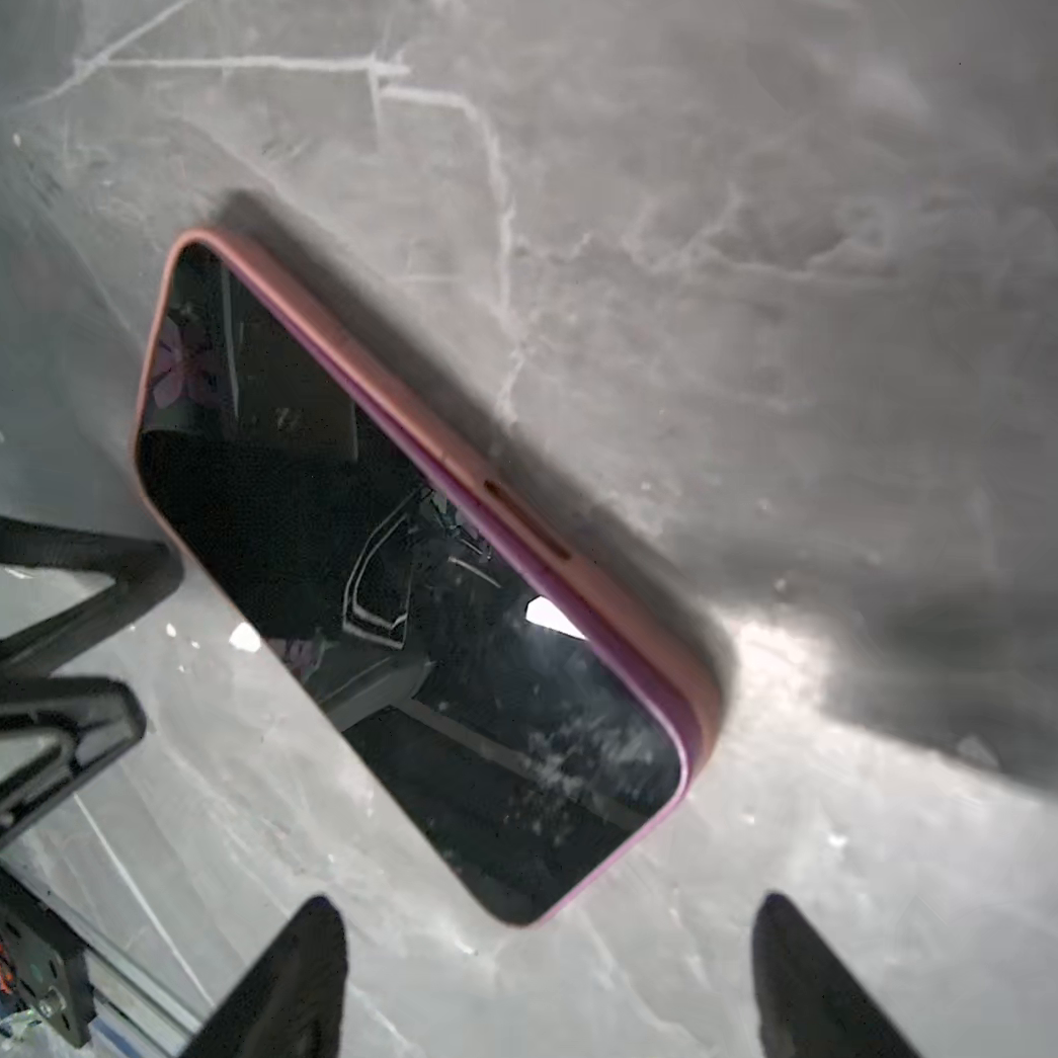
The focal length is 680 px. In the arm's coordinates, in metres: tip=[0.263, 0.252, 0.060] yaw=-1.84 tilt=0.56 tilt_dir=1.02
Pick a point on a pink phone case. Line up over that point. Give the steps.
Pink phone case: pixel (640, 648)
Going straight down, the gripper lands at: (631, 782)
Error right in the image ~ -0.001 m
Error up in the image ~ 0.024 m
Image right, in the arm's axes = (cos(yaw), sin(yaw)) = (cos(-1.84), sin(-1.84)) = (-0.266, -0.964)
Image up, in the arm's axes = (-sin(yaw), cos(yaw)) = (0.964, -0.266)
Move = error right * image right + error up * image up = -0.001 * (-0.266, -0.964) + 0.024 * (0.964, -0.266) = (0.023, -0.005) m
New position = tip + move = (0.263, 0.252) + (0.023, -0.005) = (0.286, 0.247) m
Length of the move = sqrt(0.023**2 + (-0.005)**2) = 0.024 m
Already lined up (within 0.02 m)? 0.024 >= 0.02, so no
